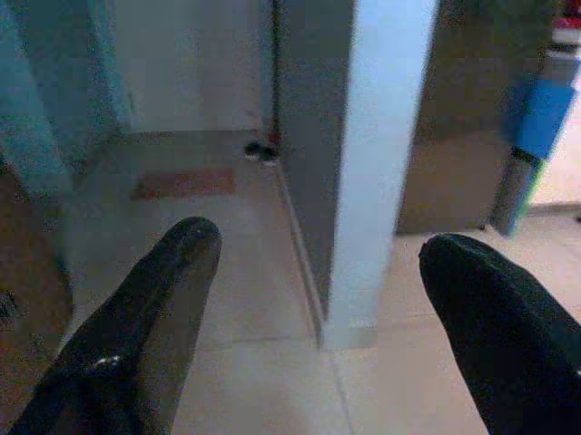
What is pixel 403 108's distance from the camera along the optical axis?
0.68m

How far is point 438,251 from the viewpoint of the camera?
0.10m

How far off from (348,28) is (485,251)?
25.44 inches

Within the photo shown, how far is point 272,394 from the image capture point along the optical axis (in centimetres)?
86.7

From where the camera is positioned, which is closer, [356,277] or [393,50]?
[393,50]

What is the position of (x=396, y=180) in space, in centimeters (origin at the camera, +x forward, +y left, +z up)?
(76.1, -21.2, 7.4)

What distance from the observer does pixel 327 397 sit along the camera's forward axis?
86.3 cm

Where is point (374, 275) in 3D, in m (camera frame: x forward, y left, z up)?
(0.883, -0.194, -0.139)

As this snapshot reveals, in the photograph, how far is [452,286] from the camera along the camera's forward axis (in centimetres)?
9.1

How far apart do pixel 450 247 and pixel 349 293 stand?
2.740 feet

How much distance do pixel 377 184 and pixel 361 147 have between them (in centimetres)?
9.2

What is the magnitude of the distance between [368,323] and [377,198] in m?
0.36

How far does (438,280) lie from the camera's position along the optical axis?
10.0 centimetres

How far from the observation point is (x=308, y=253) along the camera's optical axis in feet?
3.96

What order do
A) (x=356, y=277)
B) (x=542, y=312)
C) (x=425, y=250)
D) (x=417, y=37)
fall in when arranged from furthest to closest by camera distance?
(x=356, y=277) → (x=417, y=37) → (x=425, y=250) → (x=542, y=312)

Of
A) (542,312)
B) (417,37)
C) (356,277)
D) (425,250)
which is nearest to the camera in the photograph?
(542,312)

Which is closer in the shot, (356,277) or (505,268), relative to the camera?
(505,268)

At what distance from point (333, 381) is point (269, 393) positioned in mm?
157

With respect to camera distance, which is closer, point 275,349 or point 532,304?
point 532,304

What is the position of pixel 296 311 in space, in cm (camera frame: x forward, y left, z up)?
(108.9, -1.0, -27.8)

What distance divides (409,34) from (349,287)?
1.818ft

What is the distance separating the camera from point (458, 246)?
0.09 m

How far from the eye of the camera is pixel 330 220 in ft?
2.81
